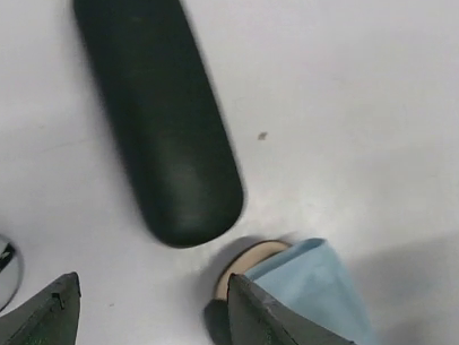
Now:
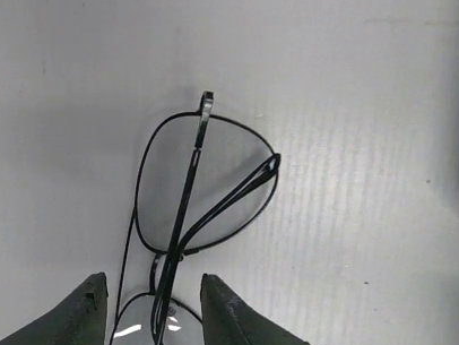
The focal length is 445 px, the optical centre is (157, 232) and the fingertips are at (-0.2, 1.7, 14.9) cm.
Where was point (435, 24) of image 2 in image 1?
[85, 140]
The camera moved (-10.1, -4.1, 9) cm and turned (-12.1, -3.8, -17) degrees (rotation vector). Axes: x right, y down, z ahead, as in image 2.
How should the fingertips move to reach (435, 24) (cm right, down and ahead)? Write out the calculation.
Match in image 1: (85, 140)
Lens distortion: small
Without the rotation = (85, 140) rotated by (12.1, 3.8, 17) degrees = (157, 24)
Shift in x = 157 − 435 = -278 px
Pixels from centre = 157 − 157 = 0 px
Depth = (focal length × move right − pixels from centre × move ahead) / shift = (445 × (-10.1) − 0 × 9) / (-278) = (-4494.5 − 0) / (-278) = -4494.5 / (-278) = 16.2 cm
Right of the camera ≈ 10.3 cm
Down from the camera ≈ -7.7 cm
From the fingertips = (right, down, depth) − fingertips = (10.3, -7.7, 16.2) − (-0.2, 1.7, 14.9) = (10.5, -9.4, 1.3) cm
Is that point where the fingertips would close? no
